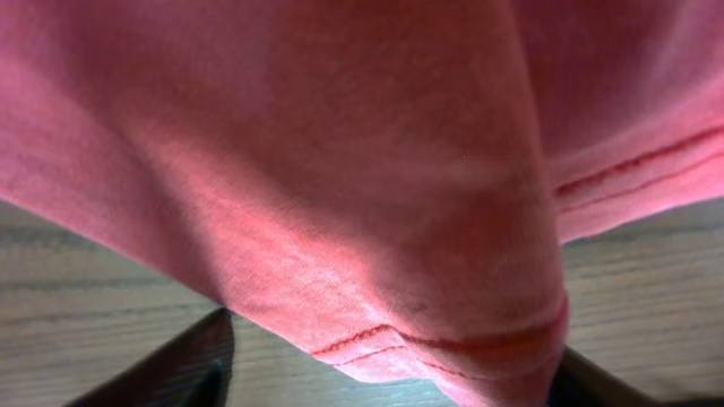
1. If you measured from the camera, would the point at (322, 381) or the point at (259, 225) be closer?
the point at (259, 225)
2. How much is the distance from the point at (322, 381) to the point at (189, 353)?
7.0 cm
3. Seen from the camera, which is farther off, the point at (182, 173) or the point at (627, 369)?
the point at (627, 369)
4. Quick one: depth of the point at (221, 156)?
6.5 cm
